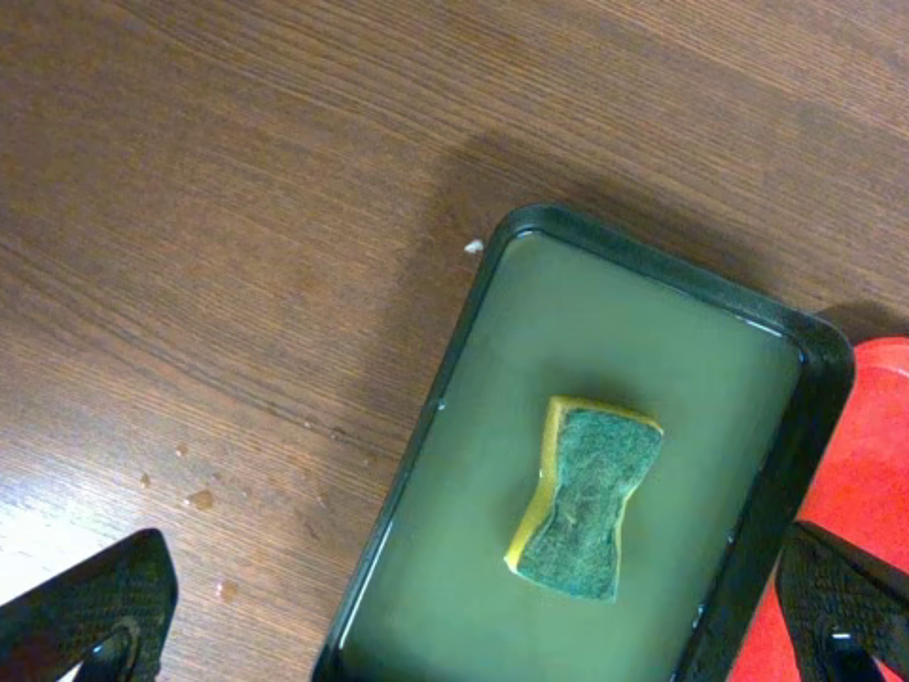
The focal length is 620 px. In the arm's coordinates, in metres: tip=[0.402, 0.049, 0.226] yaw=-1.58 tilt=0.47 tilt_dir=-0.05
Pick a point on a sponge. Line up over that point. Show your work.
Sponge: at (589, 497)
Spot straight below the gripper: (469, 412)
Error right in the picture ~ 0.059 m
Error up in the picture ~ -0.039 m
Picture right, in the arm's axes = (cos(yaw), sin(yaw)) = (cos(-1.58), sin(-1.58)) = (-0.009, -1.000)
Picture up, in the arm's axes = (-sin(yaw), cos(yaw)) = (1.000, -0.009)
Move = error right * picture right + error up * picture up = 0.059 * (-0.009, -1.000) + (-0.039) * (1.000, -0.009) = (-0.040, -0.059) m
New position = tip + move = (0.402, 0.049) + (-0.040, -0.059) = (0.362, -0.010) m
Length of the move = sqrt((-0.040)**2 + (-0.059)**2) = 0.071 m
Lined up before the move (within 0.02 m)? 0.071 >= 0.02, so no
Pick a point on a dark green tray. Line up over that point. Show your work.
Dark green tray: at (707, 398)
Spot straight below the gripper: (469, 412)
Error right in the picture ~ 0.127 m
Error up in the picture ~ 0.008 m
Picture right, in the arm's axes = (cos(yaw), sin(yaw)) = (cos(-1.58), sin(-1.58)) = (-0.009, -1.000)
Picture up, in the arm's axes = (-sin(yaw), cos(yaw)) = (1.000, -0.009)
Move = error right * picture right + error up * picture up = 0.127 * (-0.009, -1.000) + 0.008 * (1.000, -0.009) = (0.007, -0.127) m
New position = tip + move = (0.402, 0.049) + (0.007, -0.127) = (0.409, -0.078) m
Length of the move = sqrt(0.007**2 + (-0.127)**2) = 0.127 m
Lined up before the move (within 0.02 m)? 0.127 >= 0.02, so no
